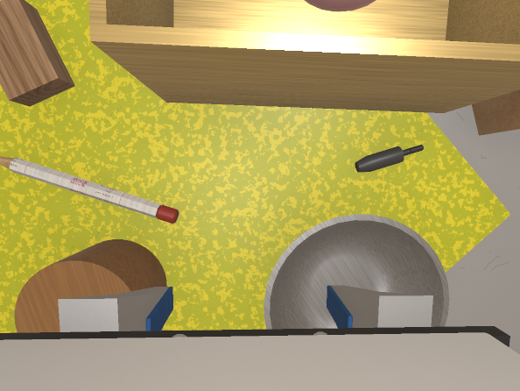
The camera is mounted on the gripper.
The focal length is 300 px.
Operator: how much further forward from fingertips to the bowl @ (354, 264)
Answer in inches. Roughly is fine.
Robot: About 2in.
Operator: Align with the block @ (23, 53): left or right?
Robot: Looks like left.
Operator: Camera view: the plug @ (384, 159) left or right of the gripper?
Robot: Hmm, right.
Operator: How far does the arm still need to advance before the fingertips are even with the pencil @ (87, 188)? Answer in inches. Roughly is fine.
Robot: Still 2in.
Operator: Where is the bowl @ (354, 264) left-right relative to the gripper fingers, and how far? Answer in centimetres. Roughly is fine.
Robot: It's 6cm right.
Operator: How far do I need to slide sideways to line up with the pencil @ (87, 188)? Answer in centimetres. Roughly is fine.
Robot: 9cm left, more or less.
